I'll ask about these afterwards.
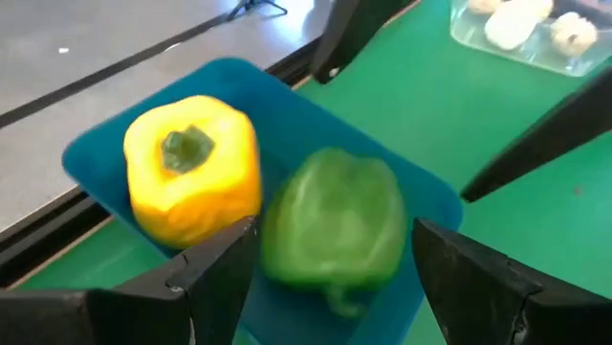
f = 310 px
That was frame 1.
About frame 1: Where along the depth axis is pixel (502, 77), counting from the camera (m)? 0.37 m
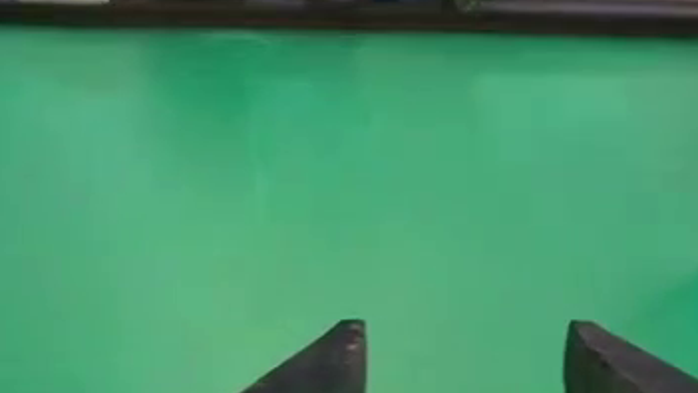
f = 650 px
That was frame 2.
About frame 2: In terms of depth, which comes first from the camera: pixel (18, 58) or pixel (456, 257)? pixel (456, 257)
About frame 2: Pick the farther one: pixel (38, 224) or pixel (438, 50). pixel (438, 50)
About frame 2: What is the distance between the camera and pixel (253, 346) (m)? 0.24 m
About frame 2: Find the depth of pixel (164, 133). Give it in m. 0.31 m
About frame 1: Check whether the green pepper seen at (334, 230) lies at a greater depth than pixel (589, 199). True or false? false
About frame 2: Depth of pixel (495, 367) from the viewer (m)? 0.23 m
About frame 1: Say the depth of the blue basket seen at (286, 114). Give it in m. 0.22 m
